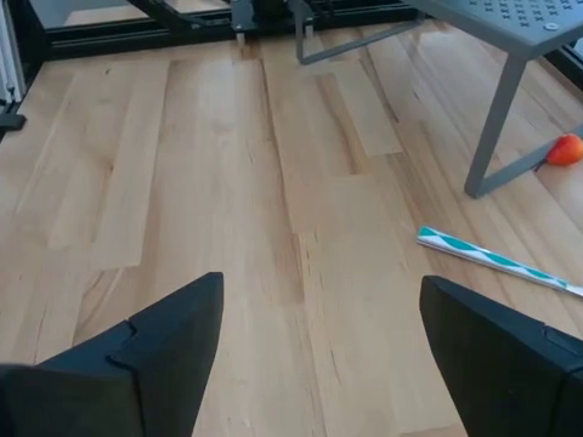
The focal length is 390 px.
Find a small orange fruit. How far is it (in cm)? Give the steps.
Pixel: (566, 148)
Edge pixels: (558, 165), (577, 138)
Span in the image = sqrt((577 - 558)^2 + (165 - 138)^2) = 33 px
Real span: about 3.1 cm
Distance = focal length * real span / span in the image = 390 * 3.1 / 33 = 36.6 cm
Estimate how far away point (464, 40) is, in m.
0.583
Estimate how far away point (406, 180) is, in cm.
40.4
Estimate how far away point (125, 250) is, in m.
0.362
